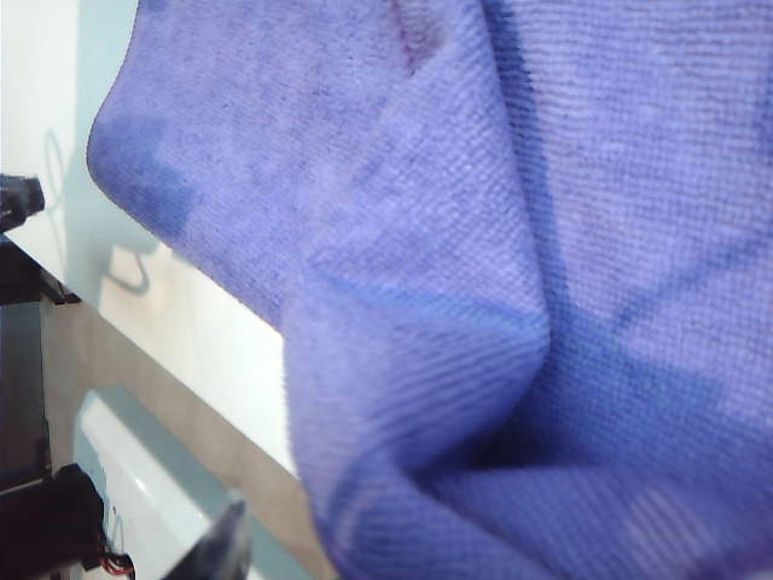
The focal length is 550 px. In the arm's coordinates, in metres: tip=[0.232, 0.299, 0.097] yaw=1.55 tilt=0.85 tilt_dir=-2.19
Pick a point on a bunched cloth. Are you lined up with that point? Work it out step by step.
Bunched cloth: at (483, 302)
Where the gripper would land if lowered straight down: (374, 487)
Error right in the picture ≈ 0.003 m
Error up in the picture ≈ 0.032 m
Picture right, in the arm's axes = (cos(yaw), sin(yaw)) = (cos(1.55), sin(1.55)) = (0.021, 1.000)
Picture up, in the arm's axes = (-sin(yaw), cos(yaw)) = (-1.000, 0.021)
Move = error right * picture right + error up * picture up = 0.003 * (0.021, 1.000) + 0.032 * (-1.000, 0.021) = (-0.032, 0.004) m
Goal = tip + move = (0.232, 0.299) + (-0.032, 0.004) = (0.200, 0.303) m
Length of the move = sqrt((-0.032)^2 + 0.004^2) = 0.032 m
Lined up (within 0.02 m)? 0.032 >= 0.02, so no
